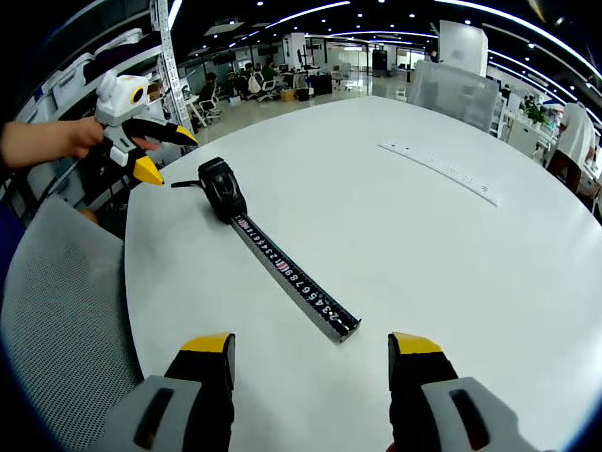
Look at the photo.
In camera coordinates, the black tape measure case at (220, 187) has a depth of 0.283 metres.
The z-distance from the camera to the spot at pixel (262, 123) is 0.657 metres.
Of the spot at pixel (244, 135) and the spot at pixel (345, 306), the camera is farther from the spot at pixel (244, 135).
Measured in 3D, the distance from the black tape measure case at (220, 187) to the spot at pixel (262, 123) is 0.477 metres.
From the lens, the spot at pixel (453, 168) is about 0.359 metres away.
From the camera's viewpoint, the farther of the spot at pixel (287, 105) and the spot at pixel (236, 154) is the spot at pixel (287, 105).
